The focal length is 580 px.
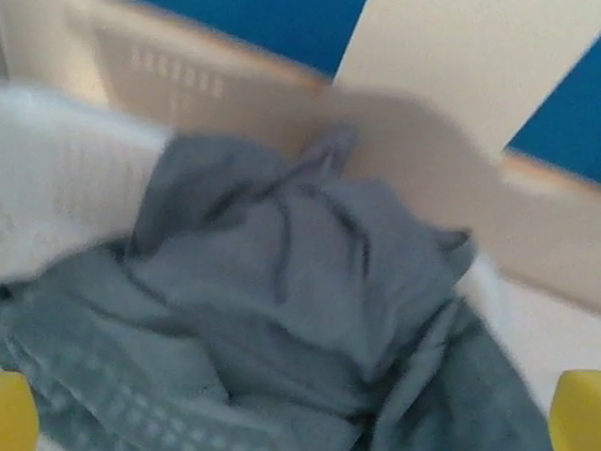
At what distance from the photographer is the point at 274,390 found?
0.976ft

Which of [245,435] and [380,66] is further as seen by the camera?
[380,66]

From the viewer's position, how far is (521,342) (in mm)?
460

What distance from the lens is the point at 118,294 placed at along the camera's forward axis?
28.9 centimetres

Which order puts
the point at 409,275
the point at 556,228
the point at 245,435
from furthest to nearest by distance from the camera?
the point at 556,228 > the point at 409,275 > the point at 245,435

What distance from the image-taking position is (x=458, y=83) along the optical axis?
0.352 m

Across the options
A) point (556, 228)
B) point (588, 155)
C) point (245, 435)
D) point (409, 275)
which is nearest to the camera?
point (245, 435)

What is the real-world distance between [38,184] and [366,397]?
0.824 ft

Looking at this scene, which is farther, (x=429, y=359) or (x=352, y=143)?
(x=352, y=143)

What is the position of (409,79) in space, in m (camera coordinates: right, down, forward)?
(0.068, -0.092, 0.359)

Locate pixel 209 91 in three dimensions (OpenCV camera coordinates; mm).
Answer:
(-67, -98, 414)

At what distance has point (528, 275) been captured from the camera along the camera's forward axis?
1.589 feet

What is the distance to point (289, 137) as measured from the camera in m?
0.428

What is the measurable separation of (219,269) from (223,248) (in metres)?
0.011

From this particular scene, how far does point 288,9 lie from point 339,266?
160mm

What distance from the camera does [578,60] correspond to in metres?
0.319

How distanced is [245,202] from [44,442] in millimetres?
183

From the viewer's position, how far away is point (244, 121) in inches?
16.86

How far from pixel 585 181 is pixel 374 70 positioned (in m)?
0.162

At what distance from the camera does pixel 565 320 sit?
482 millimetres

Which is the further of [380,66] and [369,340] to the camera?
[380,66]

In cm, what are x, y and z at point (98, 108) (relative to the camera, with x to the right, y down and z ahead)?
(-12.6, -7.3, 34.9)

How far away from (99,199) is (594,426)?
0.354m
